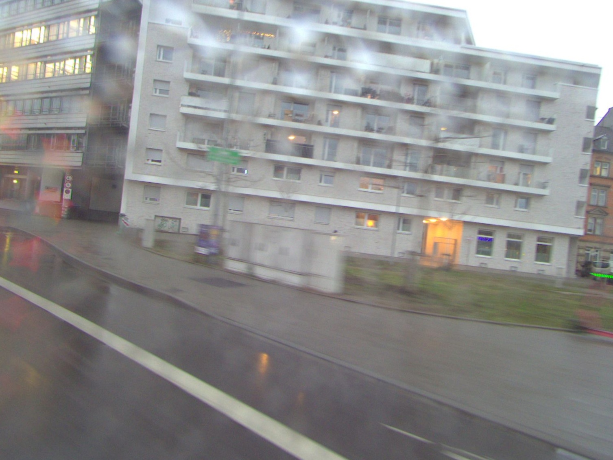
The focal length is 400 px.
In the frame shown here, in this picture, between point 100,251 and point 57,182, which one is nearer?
point 100,251

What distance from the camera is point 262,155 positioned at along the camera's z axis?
33.7 meters

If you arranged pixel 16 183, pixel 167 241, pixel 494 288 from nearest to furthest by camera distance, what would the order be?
pixel 494 288 → pixel 167 241 → pixel 16 183

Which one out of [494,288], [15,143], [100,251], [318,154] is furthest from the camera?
[15,143]

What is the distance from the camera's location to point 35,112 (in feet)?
129

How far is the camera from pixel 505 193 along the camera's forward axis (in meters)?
34.6

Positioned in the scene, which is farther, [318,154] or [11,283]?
[318,154]

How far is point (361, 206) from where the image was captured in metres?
34.3

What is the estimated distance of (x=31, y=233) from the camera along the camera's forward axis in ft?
63.1

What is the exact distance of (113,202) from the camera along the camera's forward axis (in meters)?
44.0

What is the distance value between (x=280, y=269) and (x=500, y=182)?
30.1 meters

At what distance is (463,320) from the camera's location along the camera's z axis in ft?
25.2

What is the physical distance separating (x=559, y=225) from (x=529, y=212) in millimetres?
3013

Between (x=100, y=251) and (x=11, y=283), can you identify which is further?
(x=100, y=251)

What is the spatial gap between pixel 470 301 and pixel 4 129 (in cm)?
5366

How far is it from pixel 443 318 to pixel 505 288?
9.88 metres

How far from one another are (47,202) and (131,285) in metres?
34.3

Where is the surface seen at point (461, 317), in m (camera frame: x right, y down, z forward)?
(3.06, 1.67, 7.75)

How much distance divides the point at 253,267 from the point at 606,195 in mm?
56895

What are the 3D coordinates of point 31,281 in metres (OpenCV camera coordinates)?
(-5.37, 0.96, 8.13)

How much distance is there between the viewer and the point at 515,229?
35.2m

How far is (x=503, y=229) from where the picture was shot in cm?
3517

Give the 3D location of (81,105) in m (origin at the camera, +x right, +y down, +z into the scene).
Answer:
(-19.48, -10.34, 36.06)
